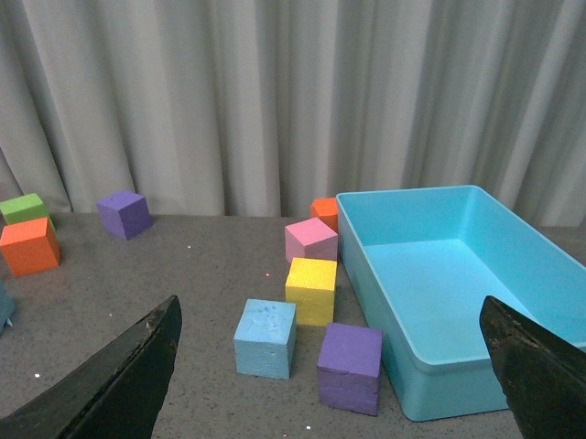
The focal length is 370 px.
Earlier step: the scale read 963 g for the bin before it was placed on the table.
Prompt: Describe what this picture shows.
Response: Several coloured blocks and an empty light blue bin sit on a dark, speckled surface in front of a pale curtain, with black gripper fingers at the lower edges.

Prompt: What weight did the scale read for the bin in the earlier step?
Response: The scale read 963 g for the bin.

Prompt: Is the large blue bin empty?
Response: Yes, it looks empty.

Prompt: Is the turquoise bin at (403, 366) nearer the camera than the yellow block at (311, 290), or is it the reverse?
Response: turquoise bin

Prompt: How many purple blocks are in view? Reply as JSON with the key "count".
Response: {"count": 2}

